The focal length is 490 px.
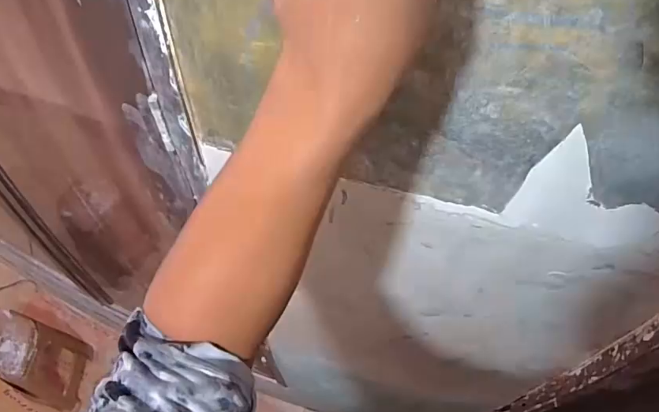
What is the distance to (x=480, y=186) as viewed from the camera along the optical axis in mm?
413

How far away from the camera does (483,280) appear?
0.547 metres

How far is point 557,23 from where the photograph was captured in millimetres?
258

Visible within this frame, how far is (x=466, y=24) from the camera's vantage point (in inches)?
11.13

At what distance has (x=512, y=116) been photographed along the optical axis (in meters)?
0.335

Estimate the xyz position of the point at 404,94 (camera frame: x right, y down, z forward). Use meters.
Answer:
(0.056, -0.082, 0.352)

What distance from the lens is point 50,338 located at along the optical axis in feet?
6.011

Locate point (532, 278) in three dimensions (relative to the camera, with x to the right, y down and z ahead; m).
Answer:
(0.229, 0.090, 0.520)

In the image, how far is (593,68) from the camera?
0.900 feet

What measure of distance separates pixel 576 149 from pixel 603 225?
0.106 metres

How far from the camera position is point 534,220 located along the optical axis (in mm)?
427

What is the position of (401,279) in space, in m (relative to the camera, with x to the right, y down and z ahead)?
(0.091, 0.096, 0.614)

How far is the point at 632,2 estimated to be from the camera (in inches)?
8.87

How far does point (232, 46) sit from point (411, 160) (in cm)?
17.9
